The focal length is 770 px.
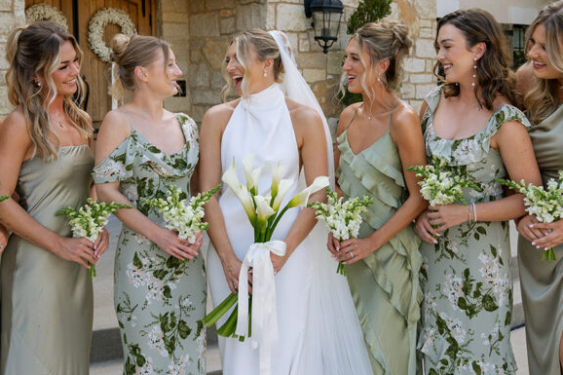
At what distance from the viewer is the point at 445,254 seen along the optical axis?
10.2ft

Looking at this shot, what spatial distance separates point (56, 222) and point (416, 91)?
6.63 meters

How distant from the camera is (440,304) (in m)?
3.11

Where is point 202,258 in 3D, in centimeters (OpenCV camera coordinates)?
(-33, 29, 322)

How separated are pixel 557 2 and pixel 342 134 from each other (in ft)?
3.48

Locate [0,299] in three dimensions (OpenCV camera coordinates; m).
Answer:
(-1.09, 0.43, 3.06)

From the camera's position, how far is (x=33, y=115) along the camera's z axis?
2.90 metres

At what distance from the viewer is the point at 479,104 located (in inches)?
119

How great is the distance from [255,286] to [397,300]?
0.61 meters

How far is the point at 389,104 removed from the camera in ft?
10.5

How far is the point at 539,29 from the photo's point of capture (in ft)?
9.42

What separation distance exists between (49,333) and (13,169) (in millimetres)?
635

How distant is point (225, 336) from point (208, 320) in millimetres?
117

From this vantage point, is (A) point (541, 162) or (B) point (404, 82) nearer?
(A) point (541, 162)

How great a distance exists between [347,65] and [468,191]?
72cm

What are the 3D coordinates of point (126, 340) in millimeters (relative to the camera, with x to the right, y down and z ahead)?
(-608, 598, 3097)

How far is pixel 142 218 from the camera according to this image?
300 cm

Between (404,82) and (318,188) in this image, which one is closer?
(318,188)

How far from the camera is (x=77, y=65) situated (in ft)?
10.1

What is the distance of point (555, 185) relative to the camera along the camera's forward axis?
2.77 meters
